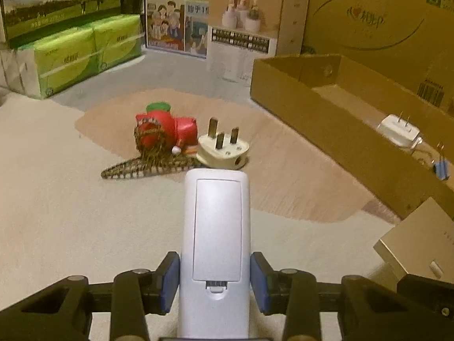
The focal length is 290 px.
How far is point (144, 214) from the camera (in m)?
0.26
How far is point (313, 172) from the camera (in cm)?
31.5
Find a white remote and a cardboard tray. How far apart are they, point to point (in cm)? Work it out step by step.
White remote: at (216, 243), depth ≈ 14.3 cm
Cardboard tray: at (352, 90), depth ≈ 49.4 cm
Difference in the image plane ≈ 33.3 cm
Depth difference = 49.4 - 14.3 = 35.1 cm
Distance = sqrt(difference in the image plane^2 + depth difference^2) = sqrt(33.3^2 + 35.1^2) = 48.4 cm
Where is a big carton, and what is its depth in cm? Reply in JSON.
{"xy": [393, 3], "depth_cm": 37.1}
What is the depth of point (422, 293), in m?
0.13
